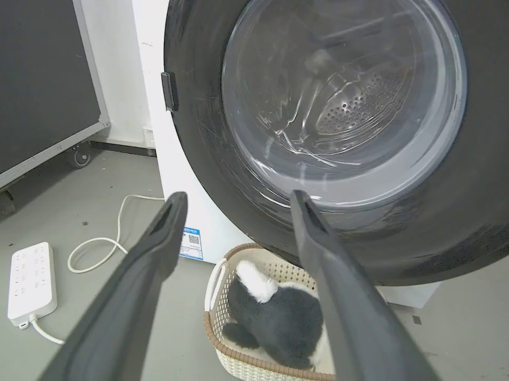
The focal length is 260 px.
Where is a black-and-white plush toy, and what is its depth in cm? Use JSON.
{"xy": [274, 310], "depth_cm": 47.1}
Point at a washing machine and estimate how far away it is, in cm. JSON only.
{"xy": [389, 105], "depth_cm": 39.3}
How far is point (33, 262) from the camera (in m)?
0.678
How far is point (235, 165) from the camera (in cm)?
46.5
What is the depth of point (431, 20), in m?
0.314
